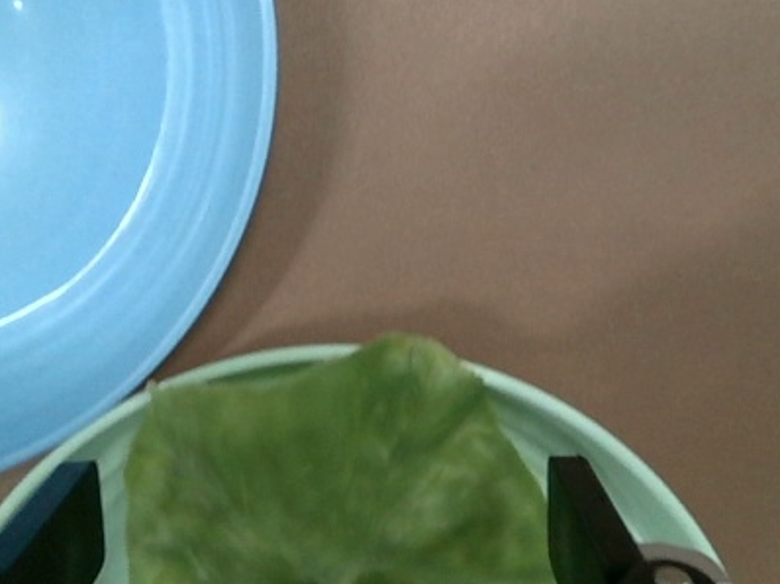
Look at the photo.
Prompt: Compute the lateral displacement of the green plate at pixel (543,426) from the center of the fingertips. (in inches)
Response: 2 inches right.

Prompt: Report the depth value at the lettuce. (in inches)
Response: 6 inches.

